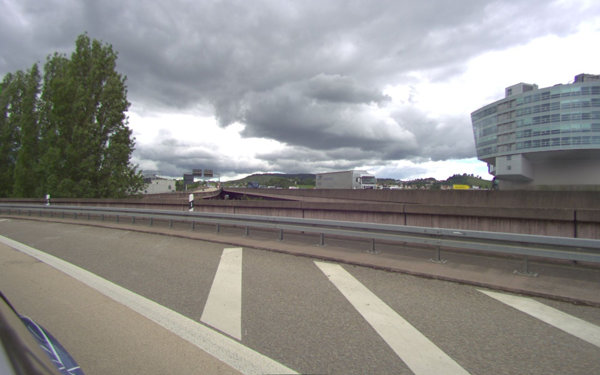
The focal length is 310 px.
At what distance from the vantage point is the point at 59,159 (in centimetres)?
2907

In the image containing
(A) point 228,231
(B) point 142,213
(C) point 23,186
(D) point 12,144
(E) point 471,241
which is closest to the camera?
(E) point 471,241

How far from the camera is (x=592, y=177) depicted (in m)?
27.5

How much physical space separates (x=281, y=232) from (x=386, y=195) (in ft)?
50.2

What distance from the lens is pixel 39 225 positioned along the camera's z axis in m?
14.3

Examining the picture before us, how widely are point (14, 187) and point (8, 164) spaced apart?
7486 mm

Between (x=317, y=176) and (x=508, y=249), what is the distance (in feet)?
173

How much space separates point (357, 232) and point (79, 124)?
32.8 metres

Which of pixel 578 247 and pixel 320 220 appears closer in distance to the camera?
pixel 578 247

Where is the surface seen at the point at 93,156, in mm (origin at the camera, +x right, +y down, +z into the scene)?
(-20394, -2991, 31506)

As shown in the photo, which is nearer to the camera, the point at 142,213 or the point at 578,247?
the point at 578,247

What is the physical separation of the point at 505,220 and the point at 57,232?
14.0 m

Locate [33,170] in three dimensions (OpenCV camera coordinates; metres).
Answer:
(-24.51, -1.46, 29.18)

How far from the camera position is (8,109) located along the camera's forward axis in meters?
39.0

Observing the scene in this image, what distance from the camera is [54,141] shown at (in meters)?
30.2

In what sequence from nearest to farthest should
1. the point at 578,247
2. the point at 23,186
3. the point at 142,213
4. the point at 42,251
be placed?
1. the point at 578,247
2. the point at 42,251
3. the point at 142,213
4. the point at 23,186

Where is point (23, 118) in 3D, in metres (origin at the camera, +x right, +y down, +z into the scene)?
(-30.47, -7.42, 34.99)

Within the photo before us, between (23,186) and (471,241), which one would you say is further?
(23,186)

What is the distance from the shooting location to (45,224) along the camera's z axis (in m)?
14.4

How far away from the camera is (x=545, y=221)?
5516 mm

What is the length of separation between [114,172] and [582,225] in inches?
1349

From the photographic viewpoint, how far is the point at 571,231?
17.2 feet

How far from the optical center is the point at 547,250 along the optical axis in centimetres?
445
